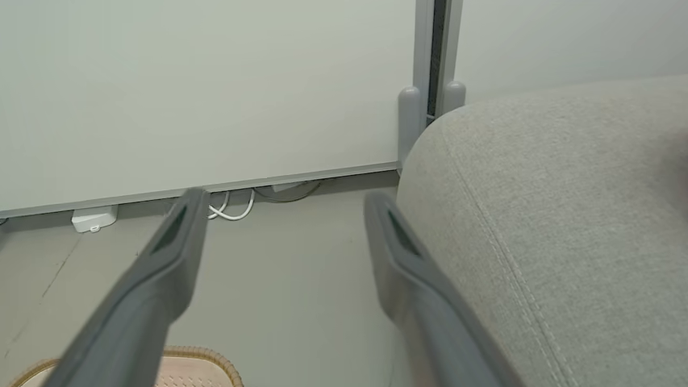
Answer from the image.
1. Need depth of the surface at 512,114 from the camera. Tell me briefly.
Roughly 41.7 centimetres from the viewpoint.
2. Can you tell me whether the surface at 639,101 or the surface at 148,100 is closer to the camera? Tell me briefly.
The surface at 639,101, it seems.
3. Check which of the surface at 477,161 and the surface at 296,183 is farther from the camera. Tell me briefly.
Probably the surface at 296,183.
